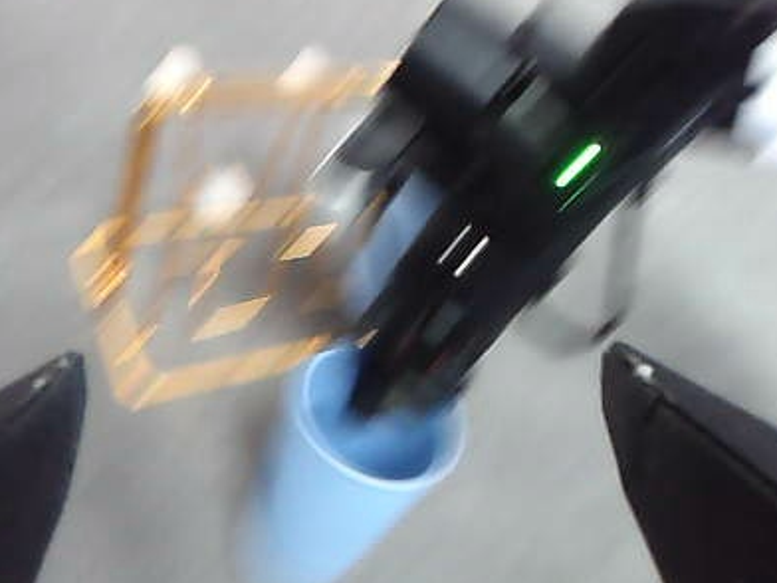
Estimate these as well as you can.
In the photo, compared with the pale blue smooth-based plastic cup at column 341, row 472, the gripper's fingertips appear higher.
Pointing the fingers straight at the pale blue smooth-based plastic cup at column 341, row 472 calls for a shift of 0.2 centimetres left and 17.3 centimetres down.
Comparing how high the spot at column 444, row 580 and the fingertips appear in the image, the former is lower.
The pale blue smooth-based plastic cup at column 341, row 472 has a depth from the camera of 38.4 centimetres.
